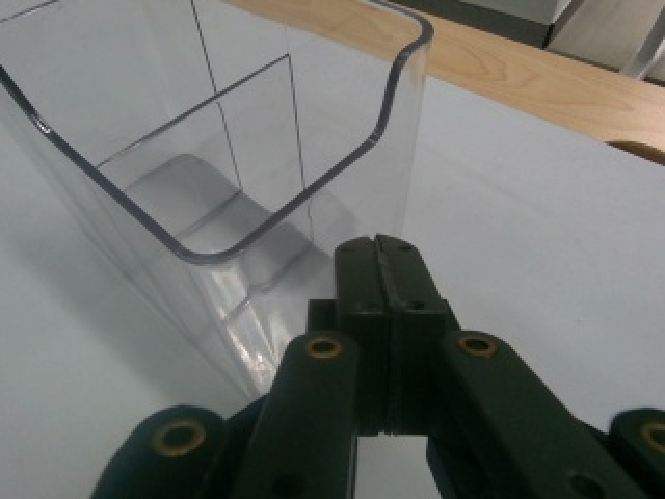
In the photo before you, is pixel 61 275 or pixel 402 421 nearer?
pixel 402 421

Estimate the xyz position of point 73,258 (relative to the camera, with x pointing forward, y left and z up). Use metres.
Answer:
(0.180, 0.104, -0.004)

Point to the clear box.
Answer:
(204, 156)

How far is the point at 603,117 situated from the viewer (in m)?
0.255

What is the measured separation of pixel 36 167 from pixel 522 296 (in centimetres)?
22.2

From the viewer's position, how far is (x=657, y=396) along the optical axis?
0.141 meters

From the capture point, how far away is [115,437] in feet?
0.453

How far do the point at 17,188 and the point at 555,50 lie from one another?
155.6cm

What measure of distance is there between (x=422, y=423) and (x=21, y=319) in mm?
156

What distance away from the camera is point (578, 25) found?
1460 mm

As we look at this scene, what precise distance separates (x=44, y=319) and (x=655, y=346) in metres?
0.214

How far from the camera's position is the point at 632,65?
4.250 ft

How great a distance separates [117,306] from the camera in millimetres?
166

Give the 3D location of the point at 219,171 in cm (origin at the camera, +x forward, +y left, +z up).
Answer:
(20.7, 5.2, 3.6)

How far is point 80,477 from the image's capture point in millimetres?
132

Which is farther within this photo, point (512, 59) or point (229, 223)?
point (512, 59)

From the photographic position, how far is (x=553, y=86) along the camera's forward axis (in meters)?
0.274

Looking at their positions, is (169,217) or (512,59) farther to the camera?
(512,59)
